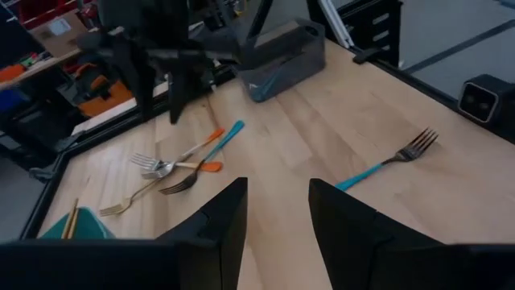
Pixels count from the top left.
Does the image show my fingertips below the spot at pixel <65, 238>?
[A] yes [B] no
B

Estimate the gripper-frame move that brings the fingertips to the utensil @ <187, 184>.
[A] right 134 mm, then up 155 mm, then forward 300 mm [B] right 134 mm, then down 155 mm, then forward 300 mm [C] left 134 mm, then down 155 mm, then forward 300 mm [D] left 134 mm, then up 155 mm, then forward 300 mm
C

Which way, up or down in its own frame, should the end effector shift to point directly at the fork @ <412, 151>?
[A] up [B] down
B

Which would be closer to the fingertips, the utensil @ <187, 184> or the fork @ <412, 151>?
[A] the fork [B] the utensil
A

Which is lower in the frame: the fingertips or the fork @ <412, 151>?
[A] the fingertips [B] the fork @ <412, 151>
A

